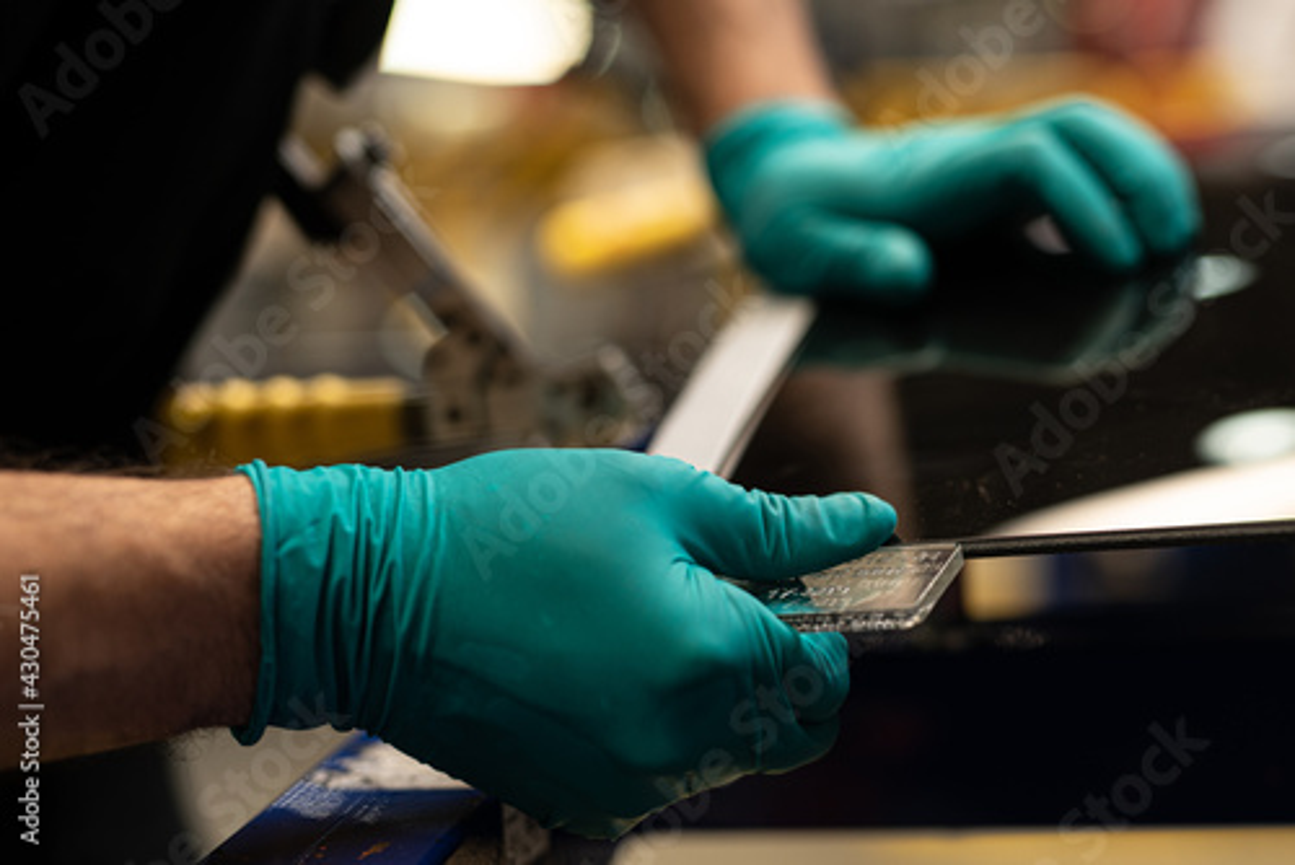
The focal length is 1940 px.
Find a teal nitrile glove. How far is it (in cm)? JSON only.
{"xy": [552, 622], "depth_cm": 54.1}
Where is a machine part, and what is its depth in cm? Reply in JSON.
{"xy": [457, 314], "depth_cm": 83.4}
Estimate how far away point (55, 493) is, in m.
0.537
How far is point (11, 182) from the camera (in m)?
0.695
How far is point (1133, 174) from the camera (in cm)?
82.7
